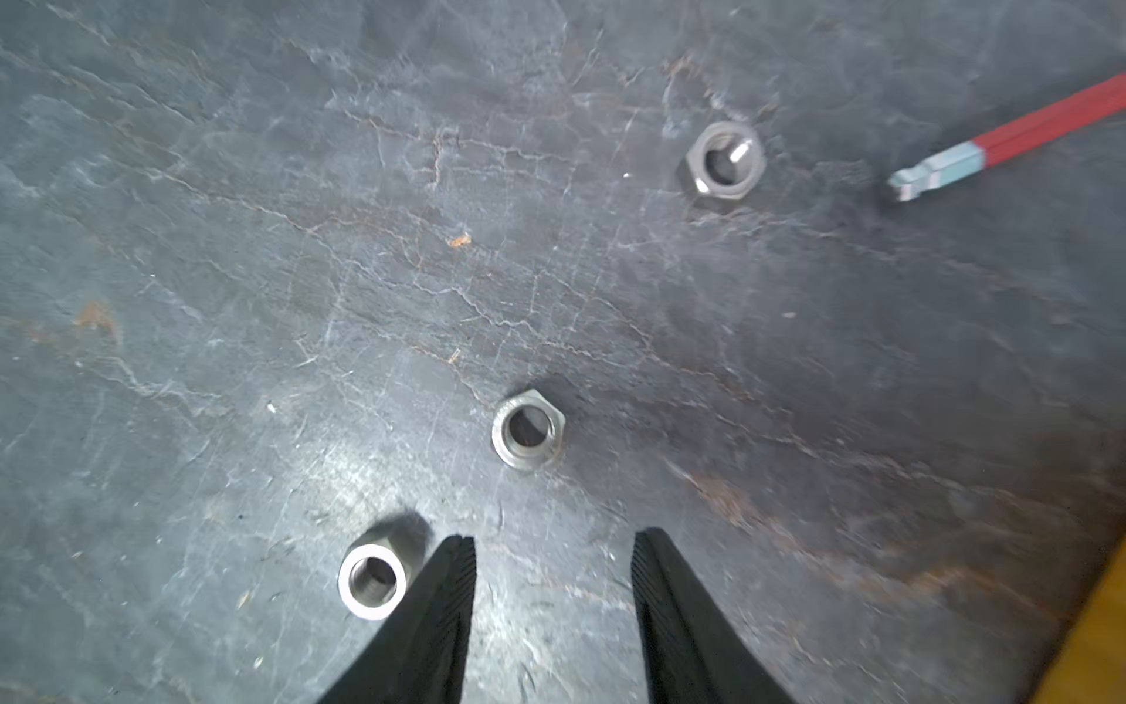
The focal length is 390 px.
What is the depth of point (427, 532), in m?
0.14
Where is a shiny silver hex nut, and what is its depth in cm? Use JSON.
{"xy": [725, 159], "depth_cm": 13.4}
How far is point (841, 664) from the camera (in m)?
0.14
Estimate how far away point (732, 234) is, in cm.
14.2
